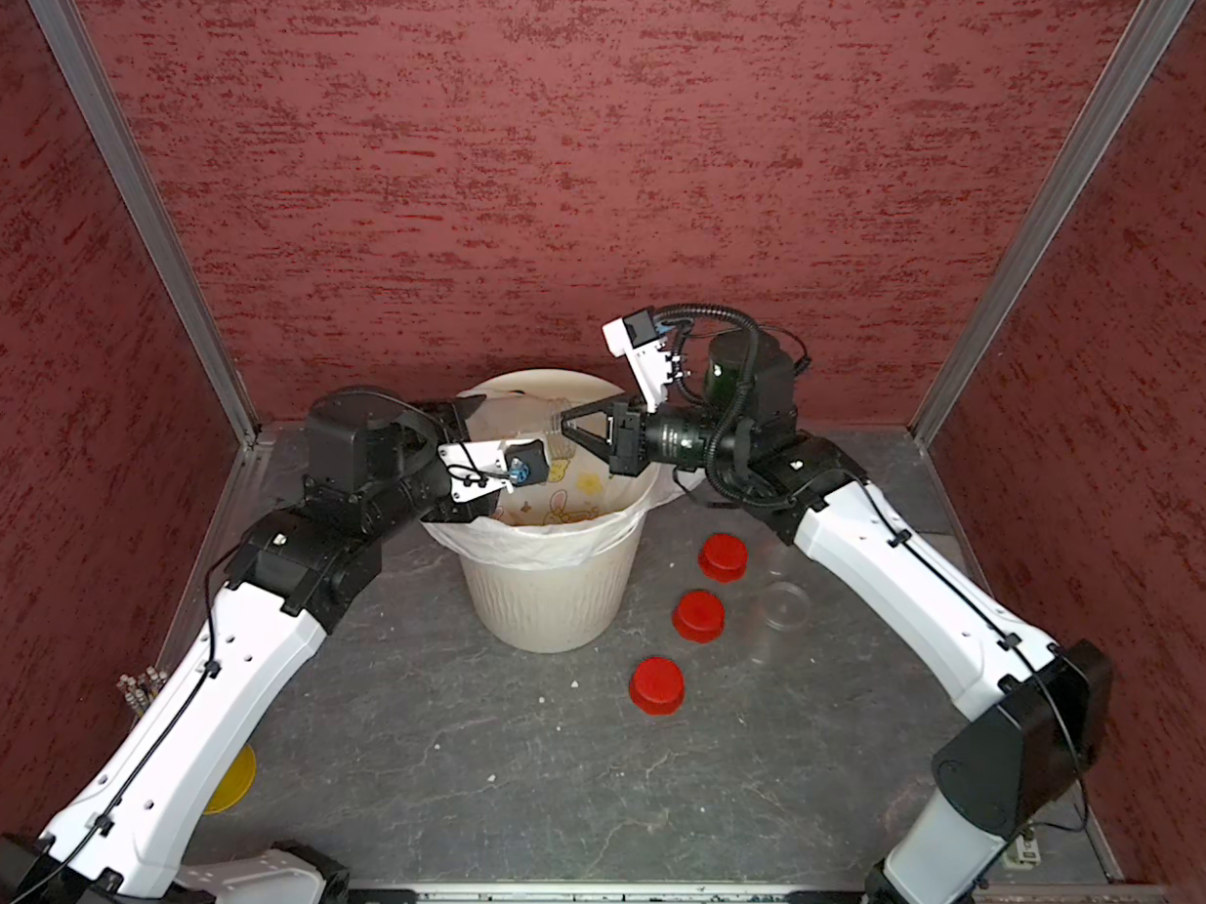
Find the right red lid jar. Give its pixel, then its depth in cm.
(756, 616), 100.7 cm
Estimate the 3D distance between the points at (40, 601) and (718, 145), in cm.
94.8
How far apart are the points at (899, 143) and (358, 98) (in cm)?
67.0
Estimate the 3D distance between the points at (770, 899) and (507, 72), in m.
0.988
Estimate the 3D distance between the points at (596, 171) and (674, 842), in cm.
82.7
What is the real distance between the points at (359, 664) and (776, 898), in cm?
58.4
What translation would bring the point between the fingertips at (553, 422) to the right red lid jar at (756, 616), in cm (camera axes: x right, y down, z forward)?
28.9, 24.6, 30.2
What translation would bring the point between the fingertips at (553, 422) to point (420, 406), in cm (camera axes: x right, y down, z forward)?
-11.8, -0.6, -7.7
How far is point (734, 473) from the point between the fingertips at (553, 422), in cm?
19.9
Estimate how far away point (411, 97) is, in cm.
84.0
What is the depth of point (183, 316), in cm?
106.1
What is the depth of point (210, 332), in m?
1.099
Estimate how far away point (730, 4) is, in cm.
76.7
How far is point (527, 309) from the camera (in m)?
1.078
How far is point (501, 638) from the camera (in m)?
0.974
